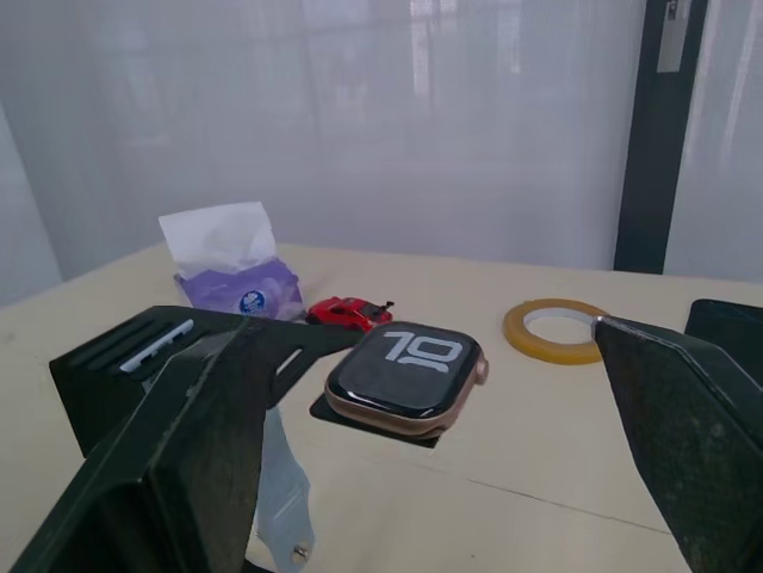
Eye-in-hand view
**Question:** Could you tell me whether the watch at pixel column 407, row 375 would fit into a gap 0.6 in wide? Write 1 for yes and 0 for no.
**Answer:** 0

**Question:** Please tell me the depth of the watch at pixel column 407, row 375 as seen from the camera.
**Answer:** 120 mm.

